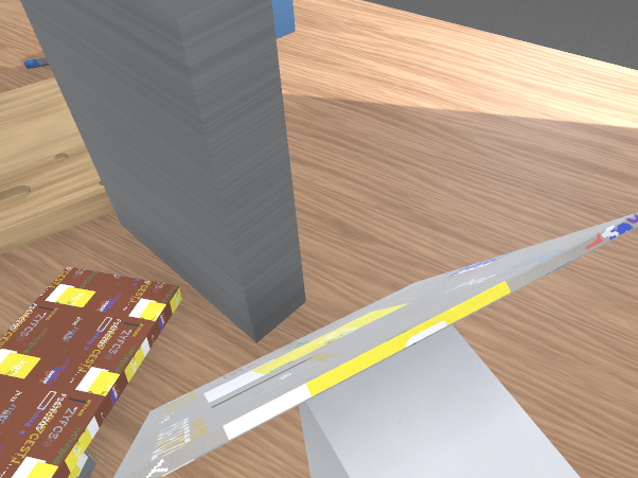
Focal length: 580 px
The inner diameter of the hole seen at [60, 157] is 11 mm.
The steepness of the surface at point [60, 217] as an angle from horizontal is 90 deg.
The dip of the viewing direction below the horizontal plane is 48 deg.
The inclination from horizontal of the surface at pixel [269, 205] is 90 deg.
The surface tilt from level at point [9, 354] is 11 deg.
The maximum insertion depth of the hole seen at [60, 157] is 4 mm.
